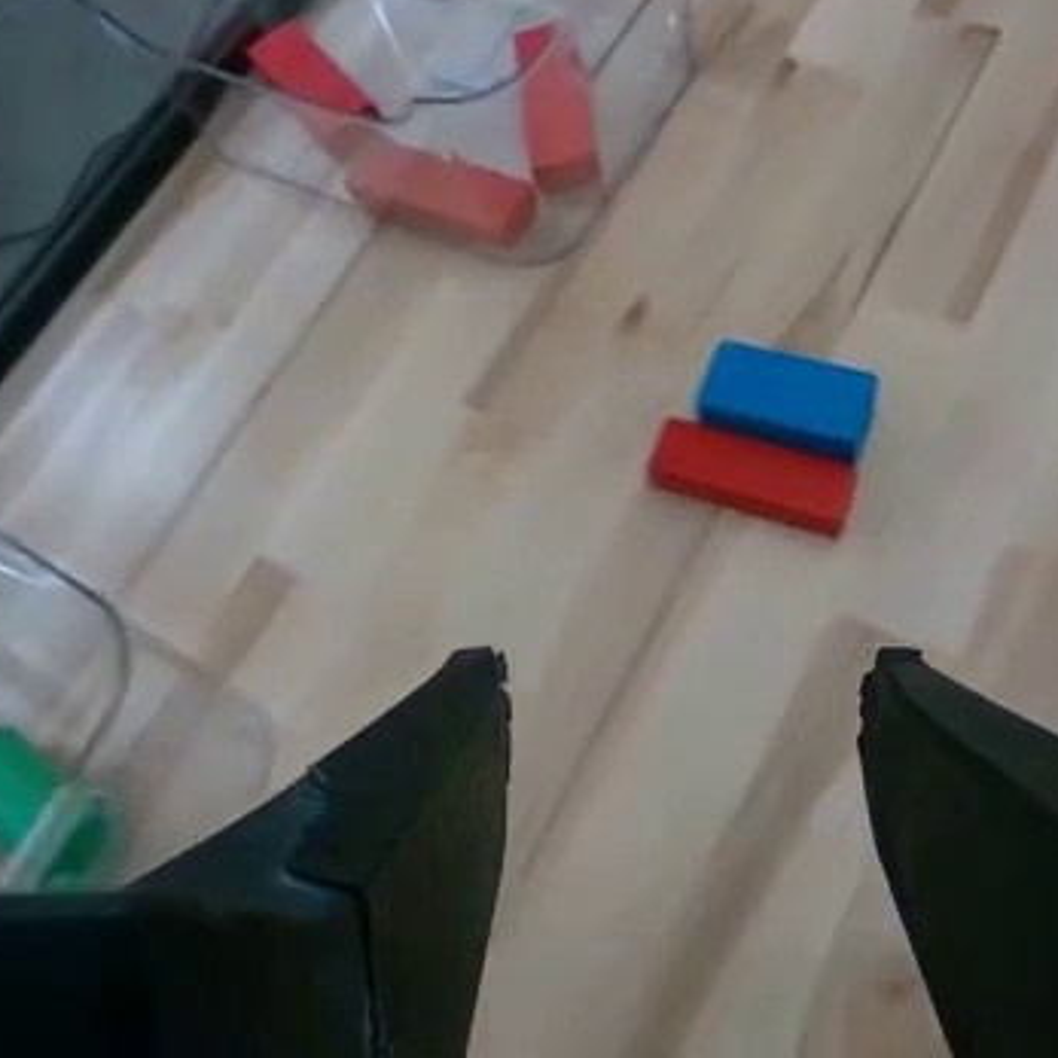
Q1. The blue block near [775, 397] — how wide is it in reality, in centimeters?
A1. 3.4 centimeters wide.

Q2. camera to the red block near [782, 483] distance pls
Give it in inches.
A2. It's roughly 14.1 inches from the lens.

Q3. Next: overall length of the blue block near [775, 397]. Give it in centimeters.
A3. Looks like 6.2 centimeters.

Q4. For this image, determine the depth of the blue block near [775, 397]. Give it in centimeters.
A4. Looks like 35.7 centimeters.

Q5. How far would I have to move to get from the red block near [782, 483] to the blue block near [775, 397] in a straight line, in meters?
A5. About 0.031 meters.

